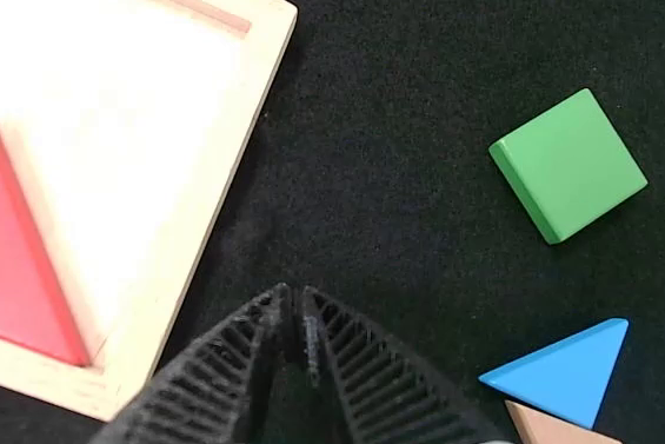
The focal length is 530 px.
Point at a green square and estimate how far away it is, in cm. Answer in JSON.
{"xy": [567, 164], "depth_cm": 16.2}
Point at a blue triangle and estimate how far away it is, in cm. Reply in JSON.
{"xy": [562, 378], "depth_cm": 15.4}
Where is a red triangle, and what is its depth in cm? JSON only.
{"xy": [18, 305], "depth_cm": 13.4}
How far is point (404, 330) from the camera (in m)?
0.16
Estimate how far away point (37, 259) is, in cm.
13.7
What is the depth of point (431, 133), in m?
0.17
